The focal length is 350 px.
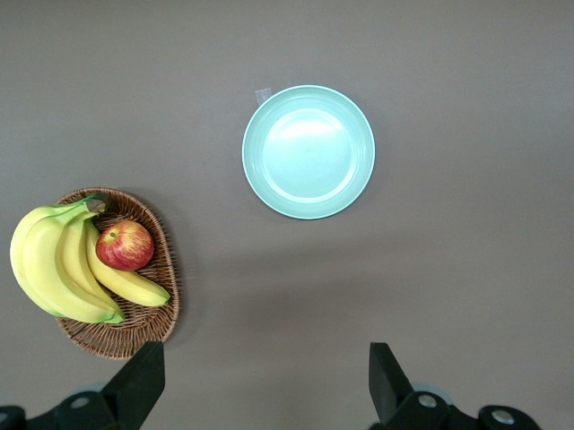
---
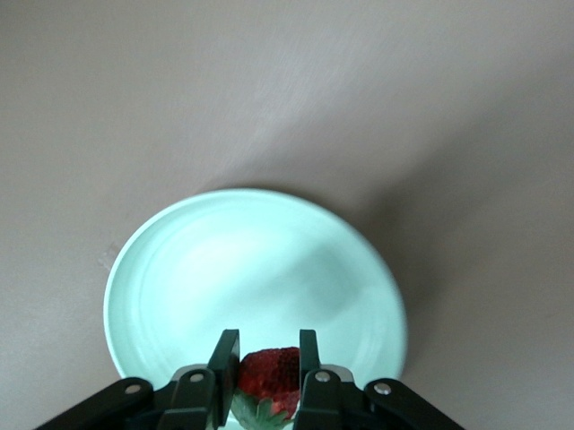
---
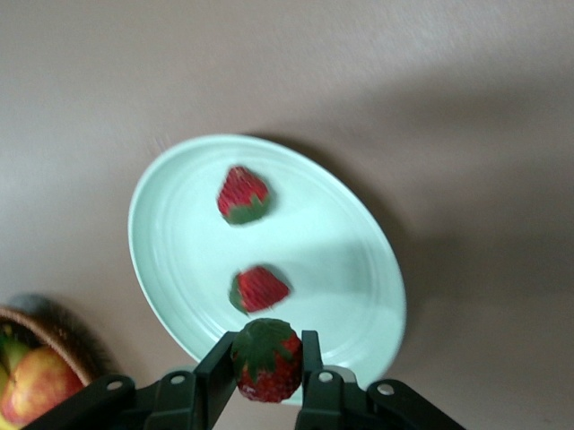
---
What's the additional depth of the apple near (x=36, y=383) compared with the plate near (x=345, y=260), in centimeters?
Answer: 13 centimeters.
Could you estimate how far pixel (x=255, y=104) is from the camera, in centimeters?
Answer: 20 centimeters.
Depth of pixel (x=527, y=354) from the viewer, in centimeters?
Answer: 20 centimeters.
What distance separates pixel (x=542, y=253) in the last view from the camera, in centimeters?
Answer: 18 centimeters.
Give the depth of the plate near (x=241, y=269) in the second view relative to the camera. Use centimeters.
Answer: 23 centimeters.
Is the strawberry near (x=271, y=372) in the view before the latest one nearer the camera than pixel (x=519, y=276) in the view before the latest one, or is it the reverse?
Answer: The strawberry near (x=271, y=372) in the view before the latest one.
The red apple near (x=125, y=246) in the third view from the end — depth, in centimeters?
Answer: 49 centimeters.
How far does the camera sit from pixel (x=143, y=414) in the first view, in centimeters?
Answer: 13 centimeters.
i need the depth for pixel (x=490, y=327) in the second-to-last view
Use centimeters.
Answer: 23 centimeters.
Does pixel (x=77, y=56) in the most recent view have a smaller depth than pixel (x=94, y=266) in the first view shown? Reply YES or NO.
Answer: YES.
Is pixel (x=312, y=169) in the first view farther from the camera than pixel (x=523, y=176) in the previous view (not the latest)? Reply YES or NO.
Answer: YES.
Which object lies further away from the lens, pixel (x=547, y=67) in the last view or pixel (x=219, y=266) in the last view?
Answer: Pixel (x=219, y=266) in the last view.
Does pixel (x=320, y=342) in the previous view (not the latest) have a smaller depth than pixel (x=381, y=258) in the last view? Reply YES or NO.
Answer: NO.
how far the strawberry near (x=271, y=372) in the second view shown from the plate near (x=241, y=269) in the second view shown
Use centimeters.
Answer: 9 centimeters.
